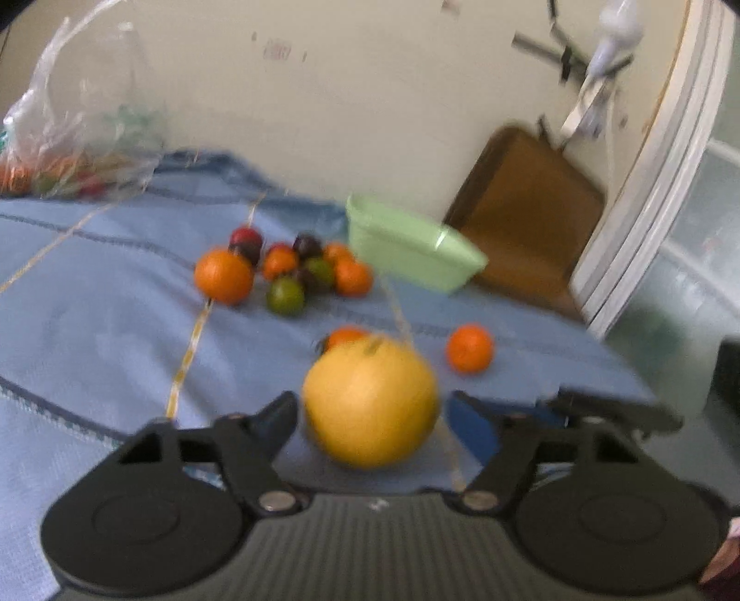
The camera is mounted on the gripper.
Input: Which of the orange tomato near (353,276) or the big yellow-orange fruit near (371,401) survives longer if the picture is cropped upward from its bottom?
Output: the orange tomato
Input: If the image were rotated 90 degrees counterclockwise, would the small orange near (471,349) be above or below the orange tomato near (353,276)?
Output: above
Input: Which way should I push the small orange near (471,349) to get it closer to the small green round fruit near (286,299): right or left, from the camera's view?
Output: left
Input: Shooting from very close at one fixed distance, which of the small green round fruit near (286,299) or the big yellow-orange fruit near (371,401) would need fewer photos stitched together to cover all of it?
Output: the small green round fruit
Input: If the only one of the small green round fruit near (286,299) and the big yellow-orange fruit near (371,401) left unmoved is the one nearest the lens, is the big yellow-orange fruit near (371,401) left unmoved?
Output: yes
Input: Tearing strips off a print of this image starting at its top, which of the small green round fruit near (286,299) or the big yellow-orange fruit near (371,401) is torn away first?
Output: the small green round fruit
